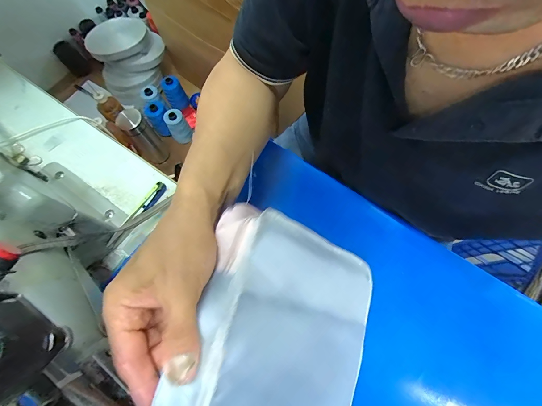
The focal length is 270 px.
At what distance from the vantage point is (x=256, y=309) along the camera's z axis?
204 millimetres

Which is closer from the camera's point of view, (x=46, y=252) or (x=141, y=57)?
(x=46, y=252)

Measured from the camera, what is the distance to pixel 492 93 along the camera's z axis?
17.2cm

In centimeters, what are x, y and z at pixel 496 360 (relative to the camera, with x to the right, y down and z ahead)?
(28.3, 19.8, 33.4)

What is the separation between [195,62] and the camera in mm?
1038

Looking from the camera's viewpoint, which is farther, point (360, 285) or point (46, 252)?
point (360, 285)

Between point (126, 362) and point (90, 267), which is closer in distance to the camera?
point (126, 362)

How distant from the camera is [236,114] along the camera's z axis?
29.8 centimetres

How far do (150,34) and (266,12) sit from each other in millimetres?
822

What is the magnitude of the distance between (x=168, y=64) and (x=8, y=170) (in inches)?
31.79

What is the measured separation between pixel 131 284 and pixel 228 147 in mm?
154

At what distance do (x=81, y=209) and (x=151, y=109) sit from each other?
58.1 cm

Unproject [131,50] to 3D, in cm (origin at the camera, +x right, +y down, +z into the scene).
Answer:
(-44.8, -48.8, 85.2)

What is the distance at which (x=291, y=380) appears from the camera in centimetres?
23.2

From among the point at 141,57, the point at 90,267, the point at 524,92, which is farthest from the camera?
the point at 141,57

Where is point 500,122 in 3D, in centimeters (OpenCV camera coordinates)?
(14.7, -5.1, 17.0)

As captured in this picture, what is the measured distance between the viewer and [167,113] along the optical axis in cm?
83.3

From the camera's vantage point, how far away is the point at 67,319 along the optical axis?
21.1 cm

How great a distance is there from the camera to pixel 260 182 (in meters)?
0.378

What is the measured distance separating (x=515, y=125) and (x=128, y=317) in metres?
0.280

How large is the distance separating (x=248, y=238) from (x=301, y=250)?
2.57 inches

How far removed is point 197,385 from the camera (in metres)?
0.175

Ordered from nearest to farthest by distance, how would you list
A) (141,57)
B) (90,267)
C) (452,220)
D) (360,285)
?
1. (452,220)
2. (360,285)
3. (90,267)
4. (141,57)
